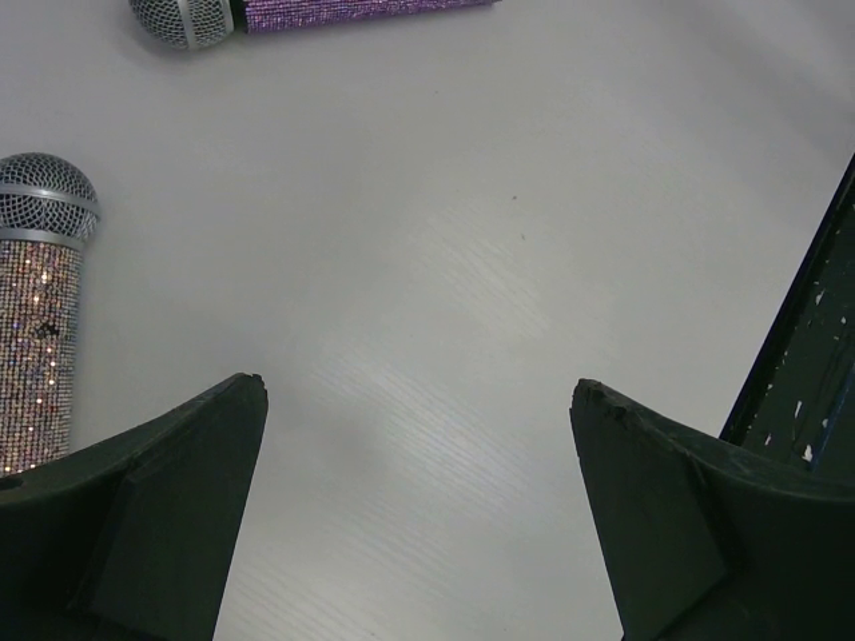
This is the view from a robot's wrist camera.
Operator: Which direction, left or right as seen in the image, should the silver glitter microphone near (48,200) be nudged to get it farther from the purple glitter microphone near (179,23)?
A: right
B: left
Robot: B: left
Operator: To shift a digital zoom from framing the silver glitter microphone near (48,200) to framing the purple glitter microphone near (179,23), which horizontal direction must the view pan in the image, left or right?
A: left
B: right
Robot: B: right
Operator: With y measured upward from the image's bottom edge, is the y of the purple glitter microphone near (179,23) less than the y of the silver glitter microphone near (48,200)?
A: no
B: yes
Robot: A: no
